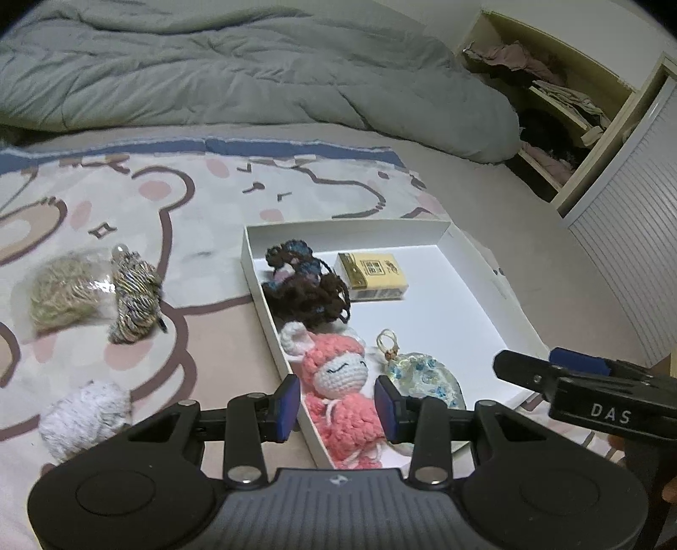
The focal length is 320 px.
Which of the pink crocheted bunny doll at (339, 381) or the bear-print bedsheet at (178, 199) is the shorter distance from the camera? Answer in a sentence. From the camera's viewpoint, the closer of the pink crocheted bunny doll at (339, 381) and the bear-print bedsheet at (178, 199) is the pink crocheted bunny doll.
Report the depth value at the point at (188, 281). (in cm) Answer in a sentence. Seen from the camera, the point at (188, 281) lies at a depth of 29.7 centimeters.
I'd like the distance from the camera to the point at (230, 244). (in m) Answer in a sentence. From where the picture was taken, the point at (230, 244) is about 0.345 meters away.
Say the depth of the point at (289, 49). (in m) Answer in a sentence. The estimated depth of the point at (289, 49) from the camera is 0.604 meters.
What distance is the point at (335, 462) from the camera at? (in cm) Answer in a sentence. The depth of the point at (335, 462) is 22.5 centimeters.
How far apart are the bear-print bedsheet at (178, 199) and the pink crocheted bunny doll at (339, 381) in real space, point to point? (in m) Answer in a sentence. The real-world distance between the bear-print bedsheet at (178, 199) and the pink crocheted bunny doll at (339, 381) is approximately 0.303 meters.
